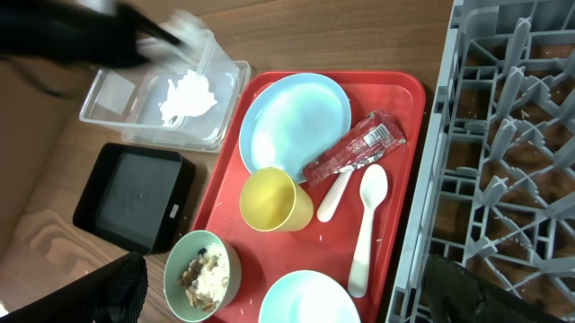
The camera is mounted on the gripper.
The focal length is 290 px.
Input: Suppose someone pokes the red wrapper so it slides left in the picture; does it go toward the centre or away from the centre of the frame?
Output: Toward the centre.
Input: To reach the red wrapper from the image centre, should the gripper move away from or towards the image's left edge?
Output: Away from.
